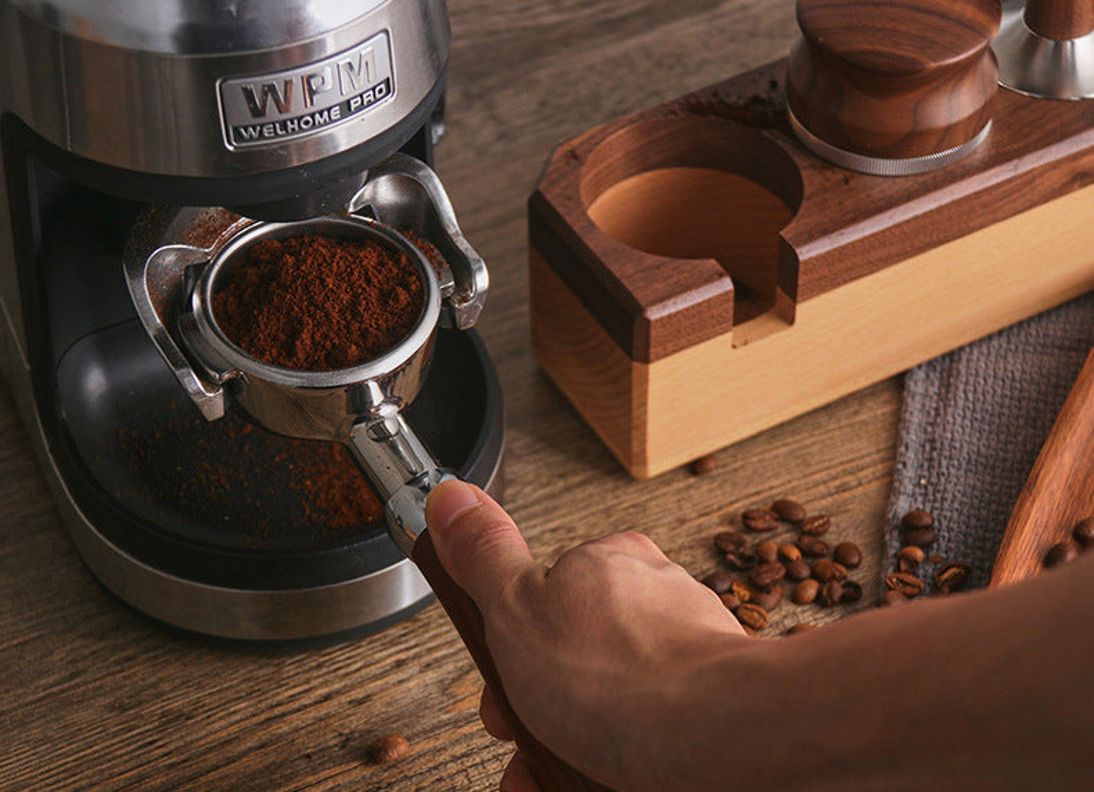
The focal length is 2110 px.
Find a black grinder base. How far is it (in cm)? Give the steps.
Pixel: (236, 483)
Opposite edges: (61, 429), (497, 488)
Apparent span = sqrt((497 - 61)^2 + (488 - 429)^2) = 440 px
Real span: about 13.0 cm
Distance = focal length * real span / apparent span = 2110 * 13.0 / 440 = 62.3 cm
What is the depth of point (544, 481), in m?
0.680
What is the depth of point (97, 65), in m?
0.507
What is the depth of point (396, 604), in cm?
62.6
